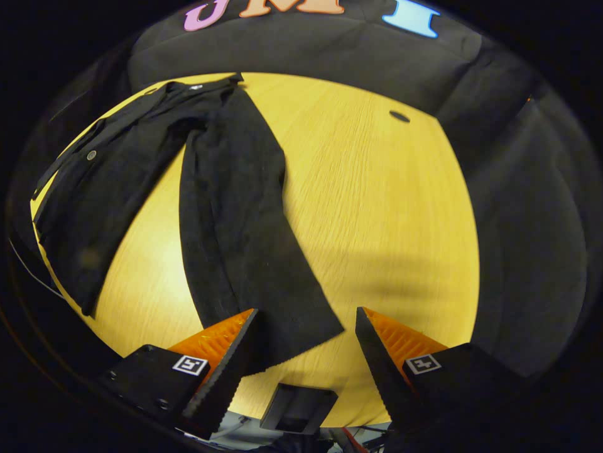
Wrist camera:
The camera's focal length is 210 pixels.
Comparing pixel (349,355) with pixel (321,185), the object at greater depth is pixel (321,185).
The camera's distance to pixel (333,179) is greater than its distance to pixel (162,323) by 10.4 cm.
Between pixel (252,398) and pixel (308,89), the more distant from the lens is pixel (308,89).
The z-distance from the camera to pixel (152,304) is 15.7 cm.
